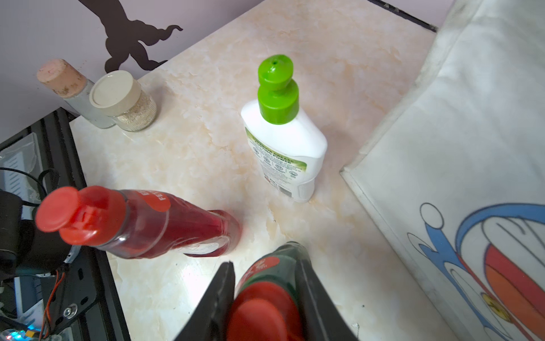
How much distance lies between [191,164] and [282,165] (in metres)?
0.206

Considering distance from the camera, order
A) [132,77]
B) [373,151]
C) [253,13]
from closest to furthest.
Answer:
[373,151] → [132,77] → [253,13]

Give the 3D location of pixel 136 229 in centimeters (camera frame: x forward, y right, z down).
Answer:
(11.8, -8.0, 3.8)

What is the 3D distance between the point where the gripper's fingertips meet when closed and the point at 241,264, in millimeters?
189

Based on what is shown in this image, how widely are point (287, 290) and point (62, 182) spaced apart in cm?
46.6

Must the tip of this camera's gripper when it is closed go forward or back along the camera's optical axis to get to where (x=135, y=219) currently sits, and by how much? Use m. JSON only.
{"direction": "forward", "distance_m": 0.023}

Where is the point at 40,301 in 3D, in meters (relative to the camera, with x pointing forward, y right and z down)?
(0.274, -0.323, 0.184)

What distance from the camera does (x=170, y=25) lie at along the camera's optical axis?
1.521 feet

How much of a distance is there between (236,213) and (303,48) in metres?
0.350

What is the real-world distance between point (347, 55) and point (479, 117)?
330mm

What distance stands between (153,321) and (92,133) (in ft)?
1.166

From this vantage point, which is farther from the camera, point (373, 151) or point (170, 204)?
point (373, 151)

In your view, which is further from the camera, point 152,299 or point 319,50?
point 319,50

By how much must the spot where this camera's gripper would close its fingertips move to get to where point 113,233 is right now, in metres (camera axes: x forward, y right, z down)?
(0.012, -0.086, -0.014)

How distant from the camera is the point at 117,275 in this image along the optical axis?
10.93 inches

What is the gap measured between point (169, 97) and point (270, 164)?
0.316 meters

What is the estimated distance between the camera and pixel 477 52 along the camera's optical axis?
0.104 metres

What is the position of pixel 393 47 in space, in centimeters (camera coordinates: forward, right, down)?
(38.3, 25.7, -21.9)

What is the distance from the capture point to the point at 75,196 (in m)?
0.094

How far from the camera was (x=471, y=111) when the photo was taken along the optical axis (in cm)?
11.8

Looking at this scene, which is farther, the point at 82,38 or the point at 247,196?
the point at 82,38

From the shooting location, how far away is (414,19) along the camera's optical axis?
16.47 inches

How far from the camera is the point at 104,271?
0.280 metres

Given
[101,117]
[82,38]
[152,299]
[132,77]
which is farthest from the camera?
[82,38]

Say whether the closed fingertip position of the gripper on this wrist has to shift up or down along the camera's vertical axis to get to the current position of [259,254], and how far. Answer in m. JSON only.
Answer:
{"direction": "down", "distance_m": 0.066}

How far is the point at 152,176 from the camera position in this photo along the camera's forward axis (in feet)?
1.102

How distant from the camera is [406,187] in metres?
0.192
